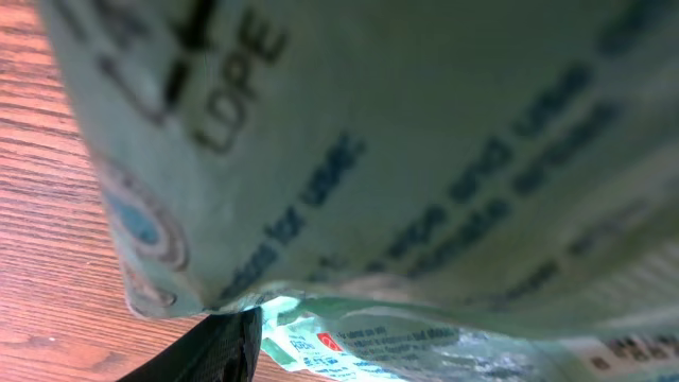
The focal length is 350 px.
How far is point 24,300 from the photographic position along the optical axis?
13.4 centimetres

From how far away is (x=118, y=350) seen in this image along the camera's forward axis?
14.4 centimetres

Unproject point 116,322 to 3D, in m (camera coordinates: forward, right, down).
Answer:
(0.131, -0.086, 0.050)

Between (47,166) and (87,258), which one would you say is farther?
(87,258)

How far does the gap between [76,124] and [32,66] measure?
14 mm

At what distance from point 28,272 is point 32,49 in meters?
0.090

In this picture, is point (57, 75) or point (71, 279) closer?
point (57, 75)

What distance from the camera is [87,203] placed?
0.317 feet

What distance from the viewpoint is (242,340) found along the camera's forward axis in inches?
3.33

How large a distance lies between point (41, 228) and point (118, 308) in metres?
0.038

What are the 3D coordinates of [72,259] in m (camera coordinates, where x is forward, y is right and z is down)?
(0.113, -0.089, 0.022)

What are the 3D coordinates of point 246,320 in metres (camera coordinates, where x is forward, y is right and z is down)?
(0.090, -0.025, 0.034)

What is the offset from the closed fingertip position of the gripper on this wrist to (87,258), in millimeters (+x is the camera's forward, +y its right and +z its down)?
(16, -81, -12)

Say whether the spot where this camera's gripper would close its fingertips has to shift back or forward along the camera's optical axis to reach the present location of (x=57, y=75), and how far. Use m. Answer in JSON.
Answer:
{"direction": "back", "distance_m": 0.020}

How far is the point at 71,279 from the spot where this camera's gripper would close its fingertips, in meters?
0.097

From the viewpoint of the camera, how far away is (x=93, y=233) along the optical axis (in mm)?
104

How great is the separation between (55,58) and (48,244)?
0.069m

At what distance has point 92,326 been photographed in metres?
0.136

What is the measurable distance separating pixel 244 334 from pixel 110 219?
0.051 m

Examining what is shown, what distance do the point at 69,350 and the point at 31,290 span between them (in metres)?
0.042

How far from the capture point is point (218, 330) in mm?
71

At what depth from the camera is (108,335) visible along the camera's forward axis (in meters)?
0.139

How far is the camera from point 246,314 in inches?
3.54
